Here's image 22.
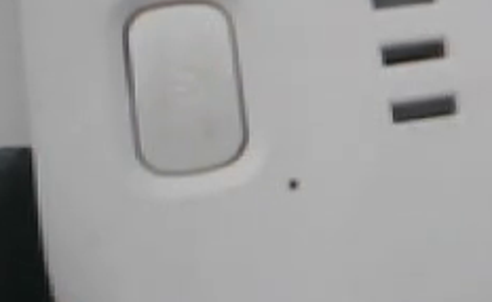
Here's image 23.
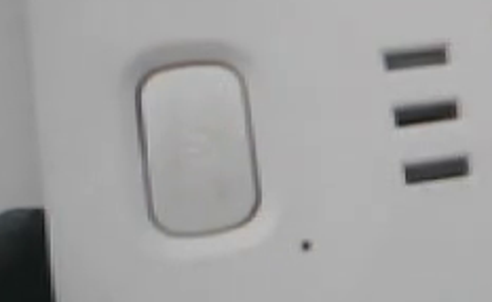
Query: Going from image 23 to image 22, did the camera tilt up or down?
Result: Down
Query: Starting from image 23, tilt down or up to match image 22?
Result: Down
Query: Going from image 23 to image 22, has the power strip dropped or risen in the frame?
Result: Risen
